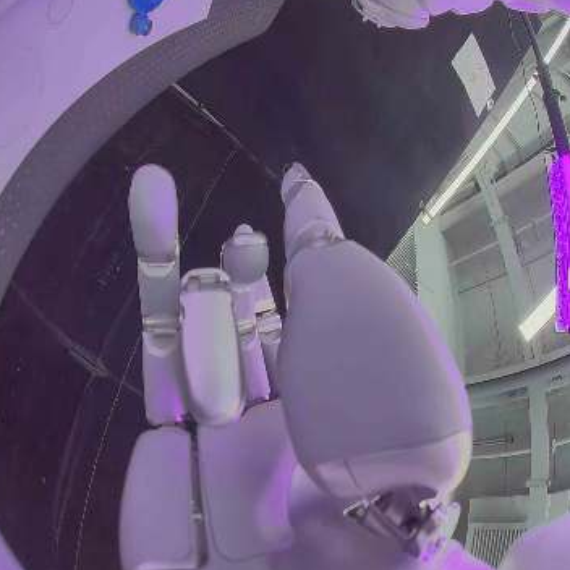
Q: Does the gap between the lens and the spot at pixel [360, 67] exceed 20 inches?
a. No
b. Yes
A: b.
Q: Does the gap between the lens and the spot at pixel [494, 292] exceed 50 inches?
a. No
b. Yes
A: b.
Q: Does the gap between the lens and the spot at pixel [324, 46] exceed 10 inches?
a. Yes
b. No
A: a.
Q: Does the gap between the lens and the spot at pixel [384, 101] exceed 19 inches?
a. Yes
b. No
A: a.
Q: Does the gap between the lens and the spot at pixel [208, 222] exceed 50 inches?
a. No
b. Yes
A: a.
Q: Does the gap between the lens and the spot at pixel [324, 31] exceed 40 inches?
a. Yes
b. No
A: b.
